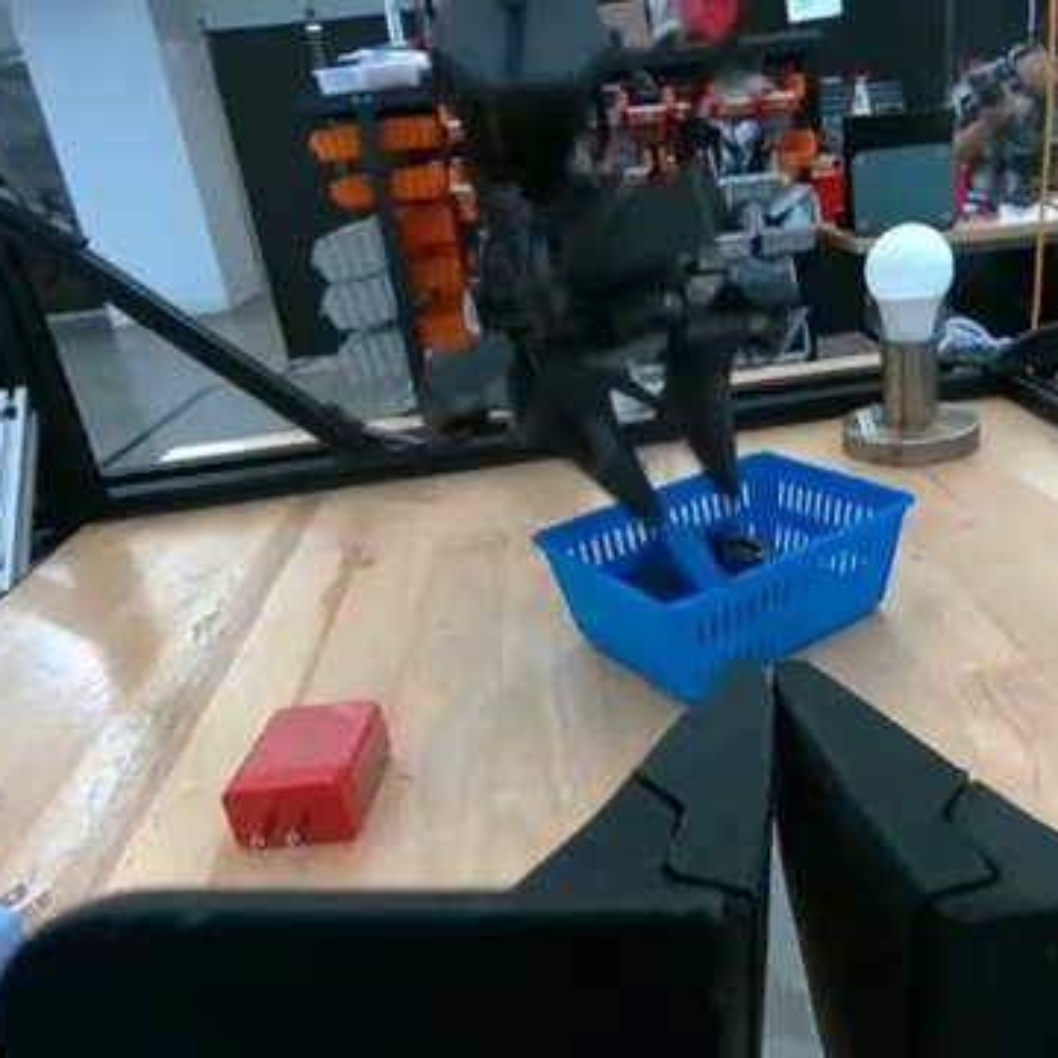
(1) In image coordinates, is the red charger block at (298,794) located right or left of the blue tray at (833,501)?
Solution: left
(2) Does the red charger block at (298,794) have a width below 90 millimetres? Reply YES or NO.
Solution: YES
(3) With the red charger block at (298,794) as the fixed target, is the blue tray at (833,501) moved down or up in the image?
Solution: down
